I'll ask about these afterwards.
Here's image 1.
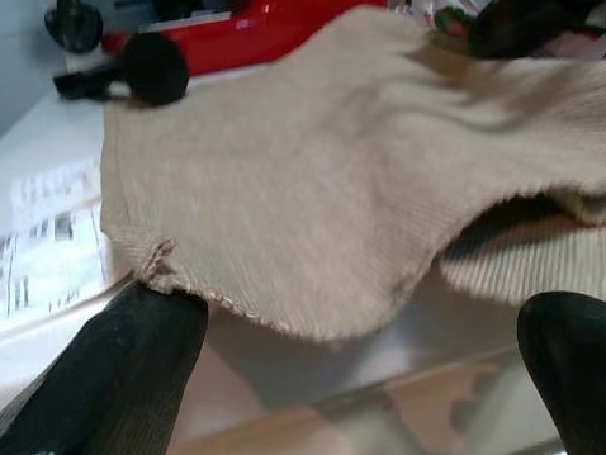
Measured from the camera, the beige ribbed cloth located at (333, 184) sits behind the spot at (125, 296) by 3 inches.
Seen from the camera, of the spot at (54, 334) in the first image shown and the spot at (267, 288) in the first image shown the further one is the spot at (54, 334) in the first image shown.
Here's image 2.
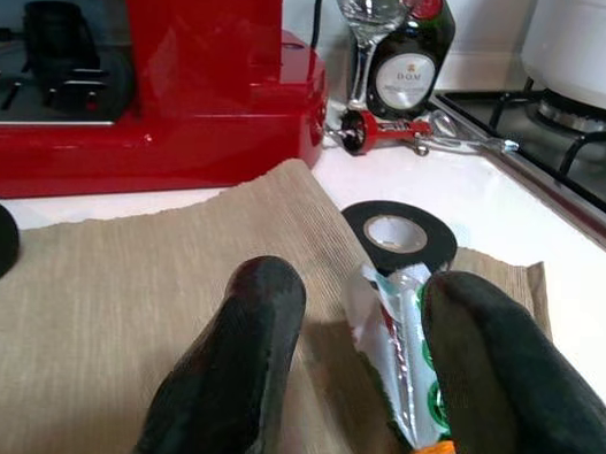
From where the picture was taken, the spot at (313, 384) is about 7 inches away.
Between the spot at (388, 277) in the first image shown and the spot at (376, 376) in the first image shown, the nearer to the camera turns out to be the spot at (388, 277) in the first image shown.
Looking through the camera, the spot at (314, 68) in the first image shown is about 14 inches away.
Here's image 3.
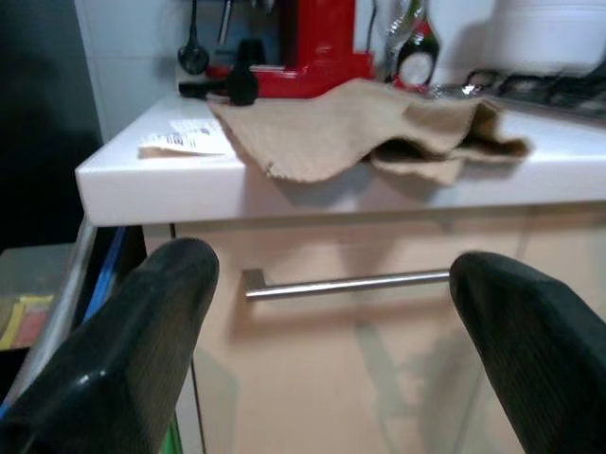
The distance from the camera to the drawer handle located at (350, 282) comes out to 11 inches.
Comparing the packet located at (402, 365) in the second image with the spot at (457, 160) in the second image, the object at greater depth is the spot at (457, 160) in the second image.
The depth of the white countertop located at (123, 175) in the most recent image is 9 inches.
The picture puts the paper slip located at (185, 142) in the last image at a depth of 11 inches.
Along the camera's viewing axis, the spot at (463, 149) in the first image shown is 6 inches out.
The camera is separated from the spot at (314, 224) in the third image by 11 inches.
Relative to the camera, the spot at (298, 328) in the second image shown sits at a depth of 4 inches.
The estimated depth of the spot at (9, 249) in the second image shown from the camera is 9 inches.
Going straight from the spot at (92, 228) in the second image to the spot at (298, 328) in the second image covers 9 inches.
